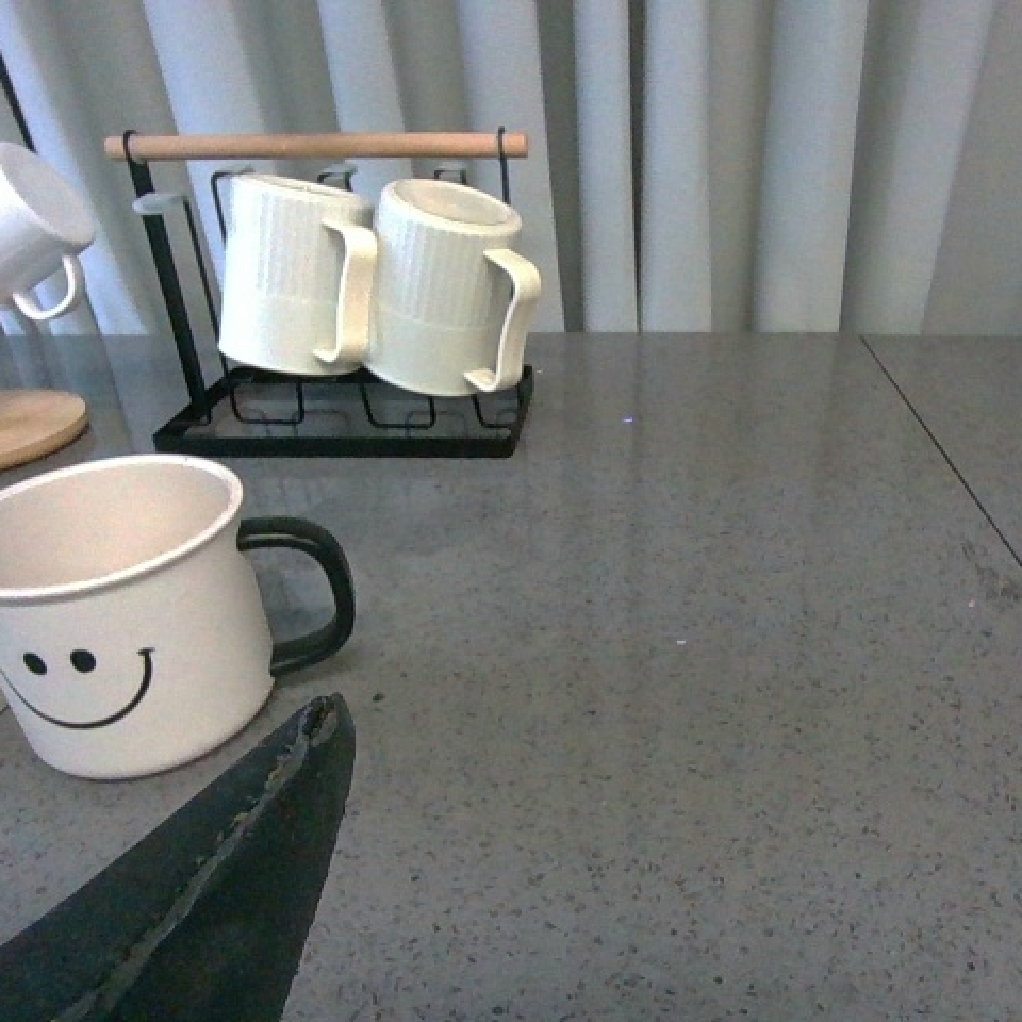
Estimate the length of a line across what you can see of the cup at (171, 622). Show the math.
True size: about 11.7 cm
Edge pixels: (79, 465), (236, 733)
Size in the image = sqrt((236 - 79)^2 + (733 - 465)^2) = 311 px
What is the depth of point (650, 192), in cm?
68.6
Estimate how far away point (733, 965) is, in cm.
23.5
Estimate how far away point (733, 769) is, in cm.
29.7
